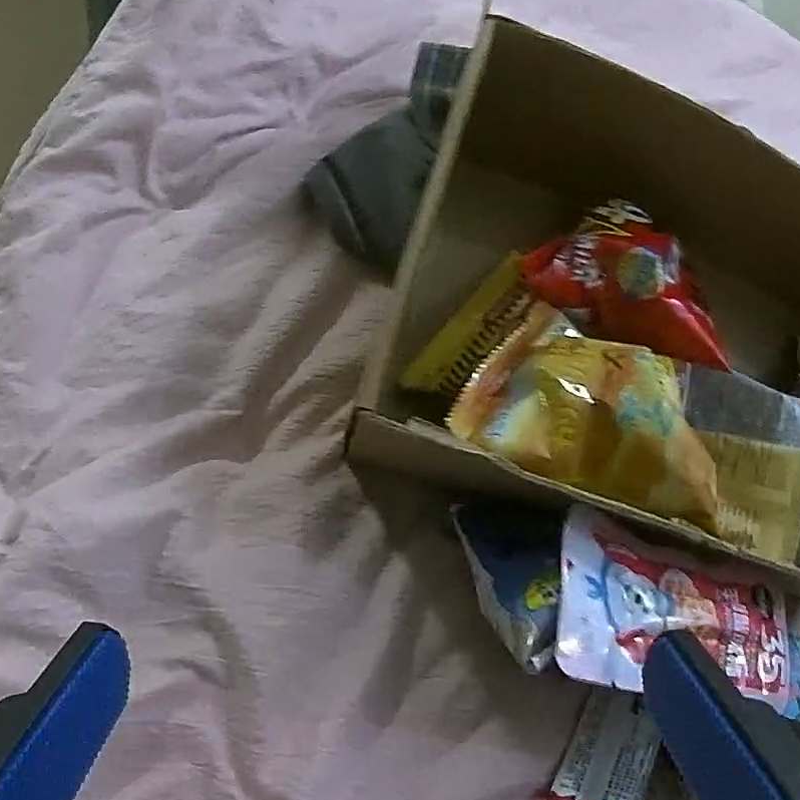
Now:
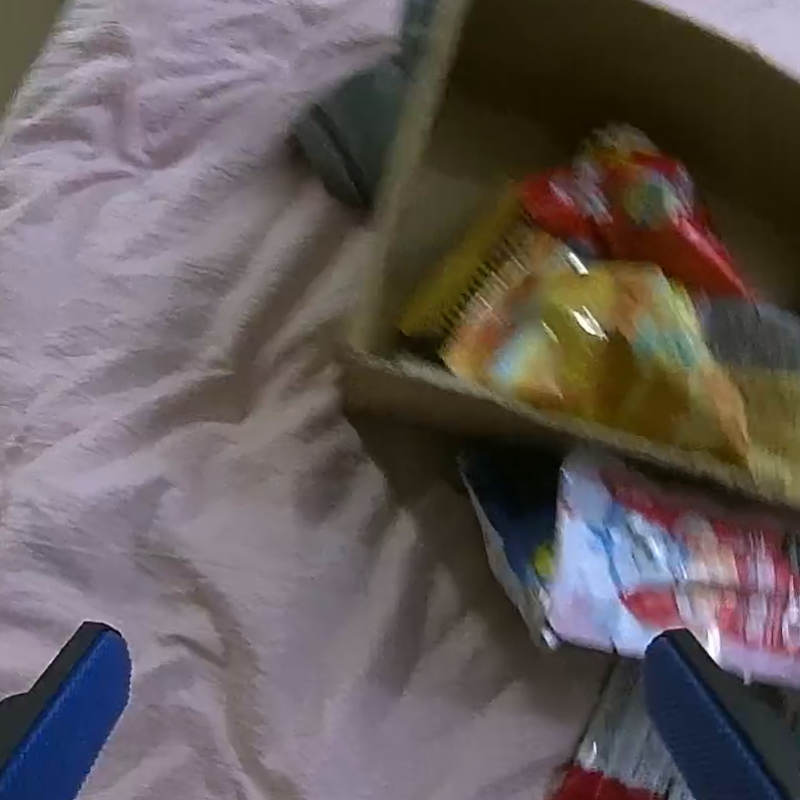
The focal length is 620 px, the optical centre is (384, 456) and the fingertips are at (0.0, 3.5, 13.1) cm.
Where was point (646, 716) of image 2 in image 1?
[617, 750]
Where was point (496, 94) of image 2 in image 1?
[505, 162]
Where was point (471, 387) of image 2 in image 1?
[467, 445]
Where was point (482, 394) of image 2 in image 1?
[477, 452]
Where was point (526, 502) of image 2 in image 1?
[518, 542]
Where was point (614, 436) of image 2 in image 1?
[597, 497]
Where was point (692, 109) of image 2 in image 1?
[687, 179]
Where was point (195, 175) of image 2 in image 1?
[212, 218]
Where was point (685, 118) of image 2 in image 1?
[681, 187]
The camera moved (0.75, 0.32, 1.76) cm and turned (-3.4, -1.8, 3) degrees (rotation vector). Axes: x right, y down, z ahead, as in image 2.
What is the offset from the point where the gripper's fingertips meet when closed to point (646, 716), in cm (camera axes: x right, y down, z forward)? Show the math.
Match in image 1: (617, 750)
Lens distortion: too large to triangulate
Estimated depth: about 21.3 cm
Right of the camera: about 10.3 cm
Down from the camera: about 10.2 cm
Offset = (right, down, depth) - fingertips = (10.3, 10.2, 21.3) - (0.0, 3.5, 13.1) = (10.3, 6.7, 8.2) cm
If I closed now, would that point be between the fingertips? no
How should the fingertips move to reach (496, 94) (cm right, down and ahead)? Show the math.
Match in image 1: (505, 162)
Lens distortion: too large to triangulate
Estimated depth: about 26.8 cm
Right of the camera: about 5.6 cm
Down from the camera: about -18.1 cm
Offset = (right, down, depth) - fingertips = (5.6, -18.1, 26.8) - (0.0, 3.5, 13.1) = (5.6, -21.6, 13.7) cm
If I closed now, would that point be between the fingertips? no
